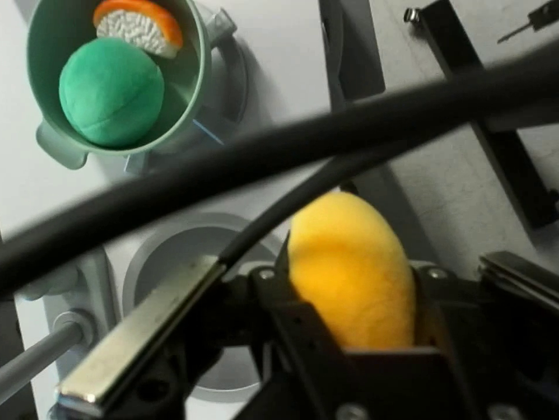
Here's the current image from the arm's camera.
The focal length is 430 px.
Query: Camera-to-spot at (140, 331) range?
Result: 3.8 inches
Query: Please estimate how far the spot at (409, 228) lies from the spot at (265, 90).
Result: 39.8 inches
Query: What is the true 3D distance from the spot at (379, 25) to the spot at (64, 296)?
Result: 43.8 inches
Query: Which one is closer to the lens, the spot at (64, 296) or the spot at (439, 172), in this image?
Result: The spot at (64, 296)
Query: Report the depth value at the spot at (451, 163).
Result: 48.1 inches
Query: Quick one: the spot at (265, 90) or the spot at (409, 228), which is farther out from the camera?
Result: The spot at (409, 228)
Query: From where this photo was taken, how far away is the spot at (379, 25)?
Result: 46.8 inches
